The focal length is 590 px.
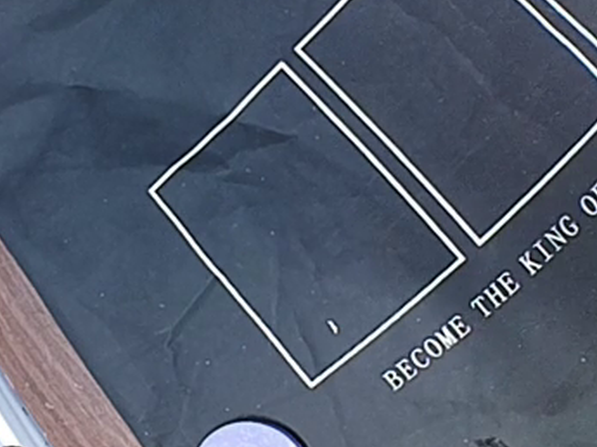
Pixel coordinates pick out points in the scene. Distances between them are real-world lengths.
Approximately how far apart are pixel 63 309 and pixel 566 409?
19.8 cm

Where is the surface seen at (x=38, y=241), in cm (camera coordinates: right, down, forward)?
(-11.1, 0.9, 23.6)

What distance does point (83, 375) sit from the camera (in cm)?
24.3

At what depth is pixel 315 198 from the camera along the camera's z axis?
0.207m

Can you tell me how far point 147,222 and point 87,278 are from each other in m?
0.036

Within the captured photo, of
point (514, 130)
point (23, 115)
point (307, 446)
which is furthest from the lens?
point (23, 115)

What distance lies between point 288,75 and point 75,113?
9.3 centimetres

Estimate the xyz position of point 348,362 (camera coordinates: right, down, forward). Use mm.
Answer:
(18, 49, 203)

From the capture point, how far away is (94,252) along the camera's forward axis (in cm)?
22.8

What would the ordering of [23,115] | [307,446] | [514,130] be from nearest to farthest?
[514,130] < [307,446] < [23,115]

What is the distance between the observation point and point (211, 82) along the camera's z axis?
217mm

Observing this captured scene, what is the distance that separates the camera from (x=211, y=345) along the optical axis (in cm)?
21.8

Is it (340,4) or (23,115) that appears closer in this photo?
(340,4)

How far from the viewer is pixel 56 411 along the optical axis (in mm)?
249

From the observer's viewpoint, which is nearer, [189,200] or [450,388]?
[450,388]

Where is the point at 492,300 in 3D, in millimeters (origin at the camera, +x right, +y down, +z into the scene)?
(65, 26, 189)

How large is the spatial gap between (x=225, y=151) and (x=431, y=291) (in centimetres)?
9.0

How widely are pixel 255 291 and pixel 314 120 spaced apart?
2.57 inches

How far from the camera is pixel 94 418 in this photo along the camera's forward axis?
242mm

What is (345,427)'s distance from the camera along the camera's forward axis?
0.668ft

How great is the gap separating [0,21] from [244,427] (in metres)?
0.210

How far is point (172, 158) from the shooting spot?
221 millimetres

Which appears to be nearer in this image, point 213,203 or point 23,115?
point 213,203
